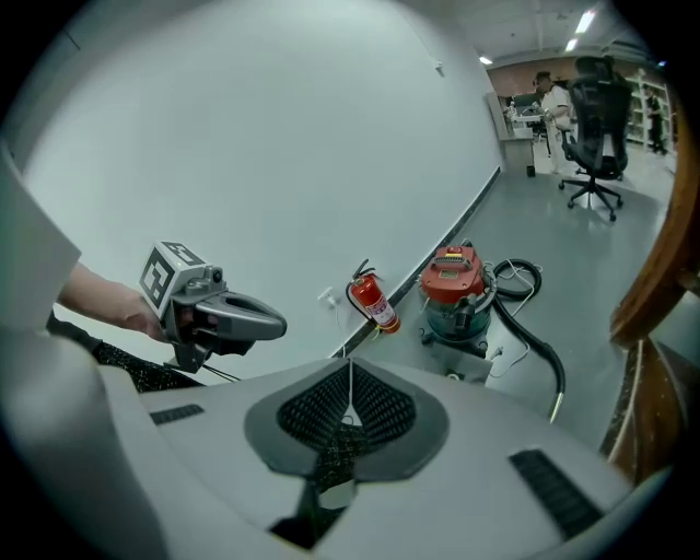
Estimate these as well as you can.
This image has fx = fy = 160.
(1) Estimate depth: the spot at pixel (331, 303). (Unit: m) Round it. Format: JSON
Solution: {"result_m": 0.80}
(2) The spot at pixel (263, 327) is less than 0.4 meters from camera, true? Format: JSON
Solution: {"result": true}
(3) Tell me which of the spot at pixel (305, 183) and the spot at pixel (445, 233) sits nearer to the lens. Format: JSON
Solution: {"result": "spot at pixel (305, 183)"}
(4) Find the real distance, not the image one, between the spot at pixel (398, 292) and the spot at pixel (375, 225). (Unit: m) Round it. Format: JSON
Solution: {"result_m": 0.47}
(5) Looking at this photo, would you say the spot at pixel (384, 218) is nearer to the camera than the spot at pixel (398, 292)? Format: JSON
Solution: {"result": true}
